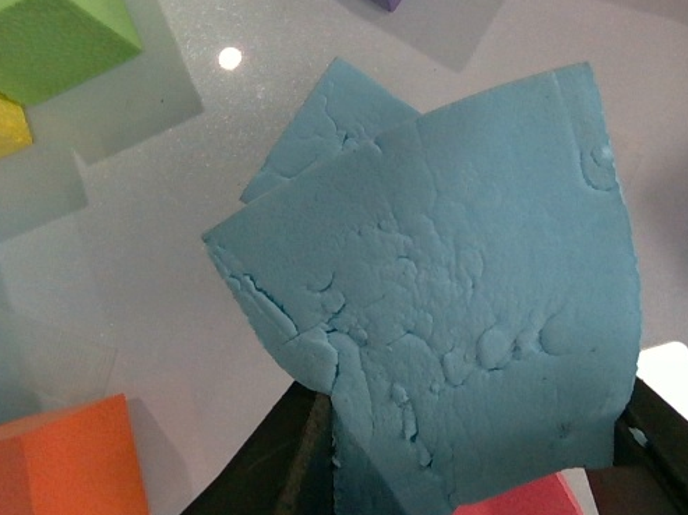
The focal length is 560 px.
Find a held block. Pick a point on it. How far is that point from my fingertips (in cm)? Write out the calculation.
Where the fingertips would meet: pixel (453, 359), depth ≈ 10.2 cm
Held block: pixel (445, 320), depth ≈ 8.3 cm
Forward = object depth - fingertip depth = 8.3 - 10.2 = -1.9 cm
Right of the fingertips ≈ -0.3 cm
Down from the fingertips ≈ -1.0 cm
Distance = √(forward² + right² + down²) = √((-1.9)² + (-0.3)² + (-1.0)²) = 2.2 cm
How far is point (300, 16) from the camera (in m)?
0.26
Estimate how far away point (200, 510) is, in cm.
6.3
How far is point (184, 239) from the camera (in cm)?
25.3
